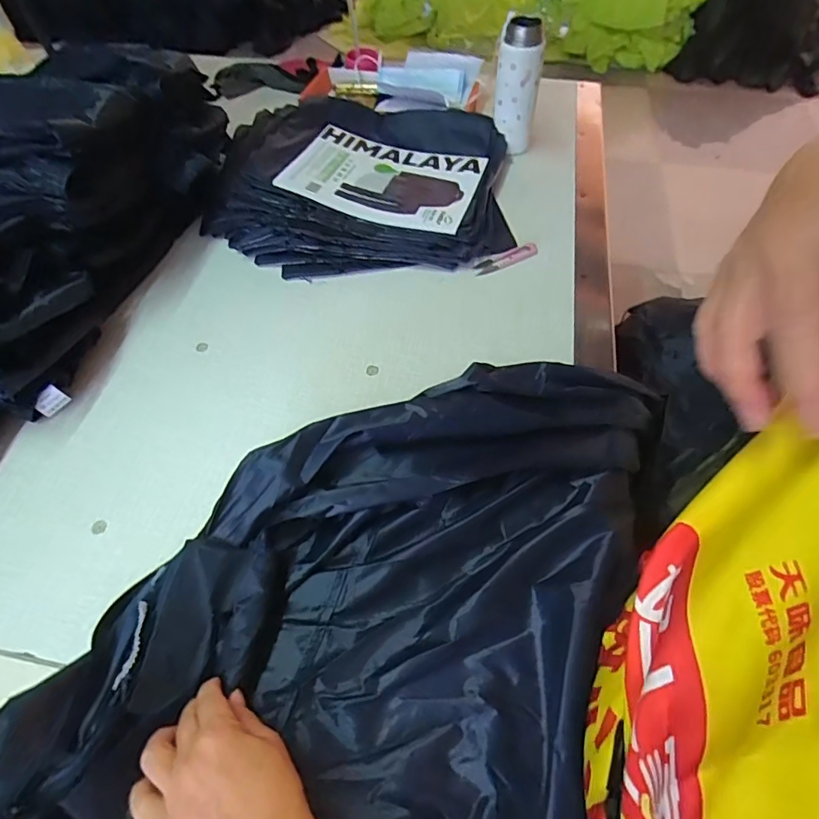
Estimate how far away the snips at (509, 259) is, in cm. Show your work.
Endpoints: (473, 271), (537, 248)
Actual size ≈ 9.7 cm
Size in pixels = sqrt((537 - 473)^2 + (271 - 248)^2) = 68 px
Focal length ≈ 500 px
Depth = focal length * actual size / size in pixels = 500 * 9.7 / 68 = 71.3 cm
